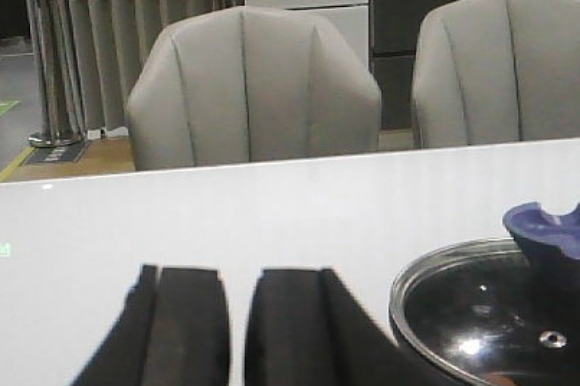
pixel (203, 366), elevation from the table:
228 millimeters
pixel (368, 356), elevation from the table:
228 millimeters
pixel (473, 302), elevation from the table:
90 millimeters
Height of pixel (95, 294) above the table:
0 millimeters
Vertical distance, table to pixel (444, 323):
87 millimeters
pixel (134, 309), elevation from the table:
231 millimeters
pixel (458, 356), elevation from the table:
86 millimeters
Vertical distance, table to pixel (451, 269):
85 millimeters
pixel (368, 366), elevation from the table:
228 millimeters
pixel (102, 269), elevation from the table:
0 millimeters
